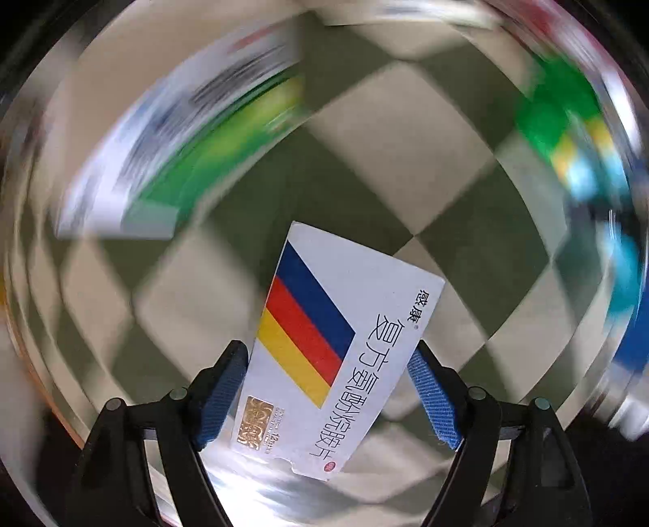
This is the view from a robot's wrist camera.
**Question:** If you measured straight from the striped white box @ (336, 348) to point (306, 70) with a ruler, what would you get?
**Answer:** around 135 mm

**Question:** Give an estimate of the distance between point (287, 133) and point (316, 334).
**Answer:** around 90 mm

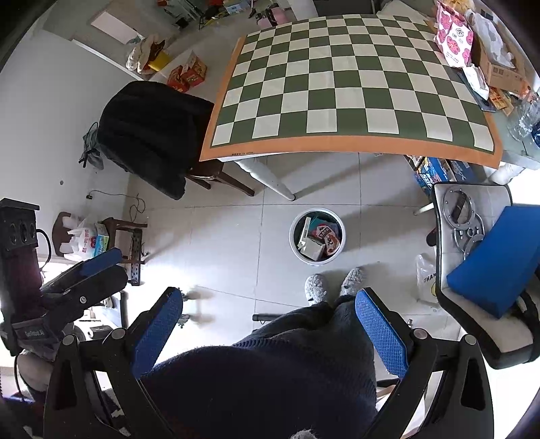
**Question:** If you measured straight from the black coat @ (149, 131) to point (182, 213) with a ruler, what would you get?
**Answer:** around 851 mm

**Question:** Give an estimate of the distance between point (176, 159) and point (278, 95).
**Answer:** around 716 mm

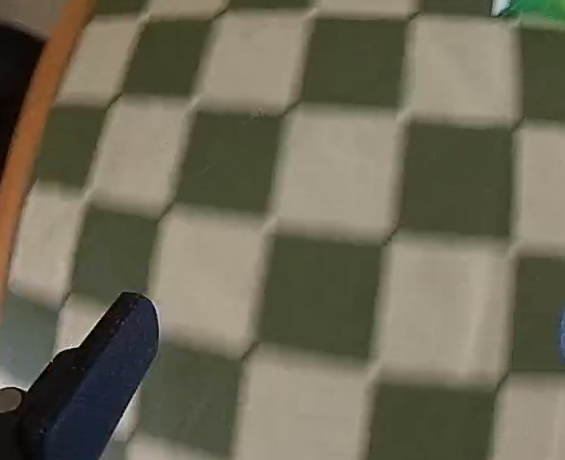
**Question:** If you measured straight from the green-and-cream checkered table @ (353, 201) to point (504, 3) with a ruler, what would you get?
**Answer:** around 179 mm

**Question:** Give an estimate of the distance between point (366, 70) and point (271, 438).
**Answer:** around 250 mm

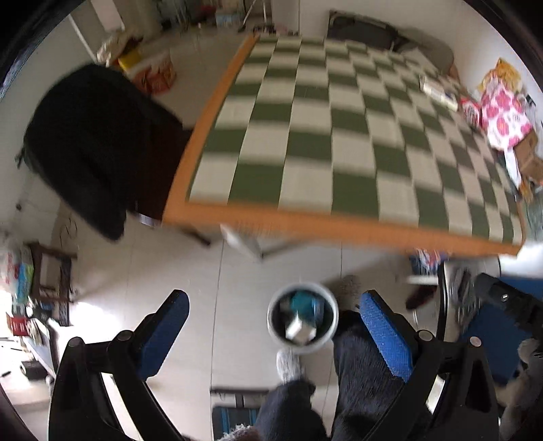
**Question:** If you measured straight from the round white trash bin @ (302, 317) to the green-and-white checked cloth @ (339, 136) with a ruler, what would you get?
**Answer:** around 605 mm

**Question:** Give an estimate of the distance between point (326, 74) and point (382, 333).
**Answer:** around 538 mm

